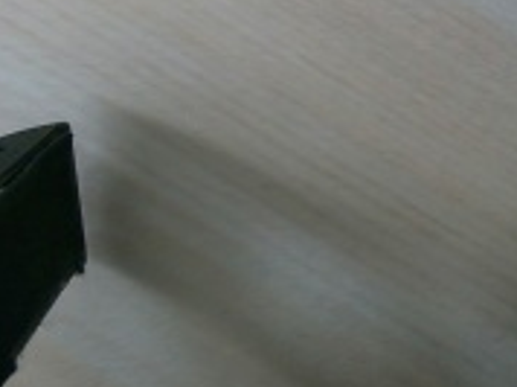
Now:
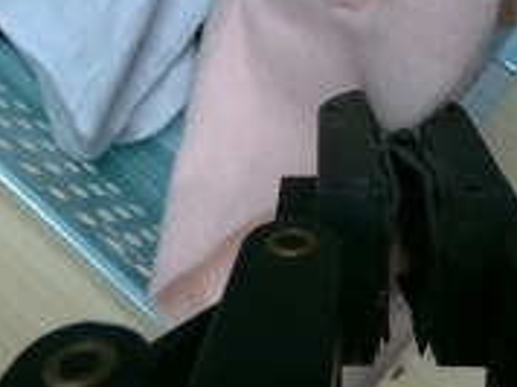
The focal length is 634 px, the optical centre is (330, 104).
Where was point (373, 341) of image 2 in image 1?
on the gripper
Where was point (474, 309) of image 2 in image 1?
on the gripper
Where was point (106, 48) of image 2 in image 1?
out of view
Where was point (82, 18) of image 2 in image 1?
out of view
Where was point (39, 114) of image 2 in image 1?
out of view
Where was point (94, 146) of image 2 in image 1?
out of view
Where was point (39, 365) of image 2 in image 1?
on the gripper
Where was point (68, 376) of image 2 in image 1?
on the gripper
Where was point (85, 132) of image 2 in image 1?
out of view
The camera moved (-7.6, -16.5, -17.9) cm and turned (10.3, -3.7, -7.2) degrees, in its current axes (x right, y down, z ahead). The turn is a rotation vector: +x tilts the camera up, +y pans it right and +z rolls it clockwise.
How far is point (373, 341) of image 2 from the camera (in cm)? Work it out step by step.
Match in image 1: it moves with the camera, so can't triangulate
Depth: about 8.2 cm
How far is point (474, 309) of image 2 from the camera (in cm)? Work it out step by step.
Match in image 1: it moves with the camera, so can't triangulate
Depth: about 7.9 cm
